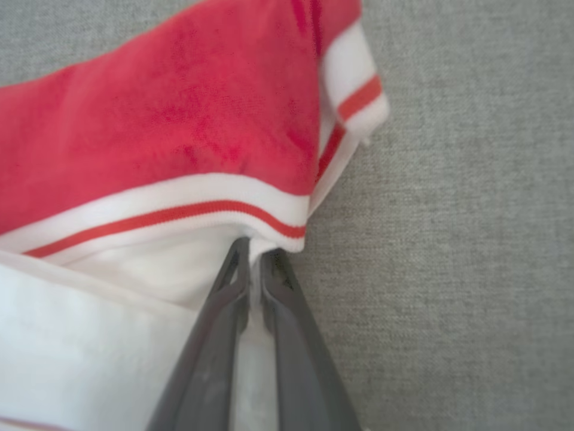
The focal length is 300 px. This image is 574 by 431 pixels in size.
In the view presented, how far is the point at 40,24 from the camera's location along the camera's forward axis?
12.0 cm

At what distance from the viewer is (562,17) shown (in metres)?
0.10

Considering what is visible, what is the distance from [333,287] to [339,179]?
35mm

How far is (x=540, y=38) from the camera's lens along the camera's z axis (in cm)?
9.8

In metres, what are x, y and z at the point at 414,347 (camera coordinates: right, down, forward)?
(0.039, 0.041, 0.090)

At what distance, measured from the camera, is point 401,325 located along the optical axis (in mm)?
91

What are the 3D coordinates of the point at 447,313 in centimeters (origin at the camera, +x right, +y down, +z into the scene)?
(4.9, 3.0, 9.0)

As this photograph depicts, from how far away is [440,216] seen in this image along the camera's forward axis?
0.09m

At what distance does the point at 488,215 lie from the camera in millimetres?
92

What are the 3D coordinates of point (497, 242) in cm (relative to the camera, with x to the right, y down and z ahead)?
(6.3, 0.8, 9.1)

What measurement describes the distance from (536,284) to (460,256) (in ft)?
0.08

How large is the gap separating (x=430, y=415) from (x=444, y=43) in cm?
11.7

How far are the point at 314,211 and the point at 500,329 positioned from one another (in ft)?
0.22

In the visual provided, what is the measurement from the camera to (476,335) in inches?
3.50

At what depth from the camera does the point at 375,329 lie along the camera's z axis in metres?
0.09

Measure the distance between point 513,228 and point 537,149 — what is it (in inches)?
0.99

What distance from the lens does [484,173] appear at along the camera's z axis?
3.68 inches

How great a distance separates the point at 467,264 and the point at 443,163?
3.2cm
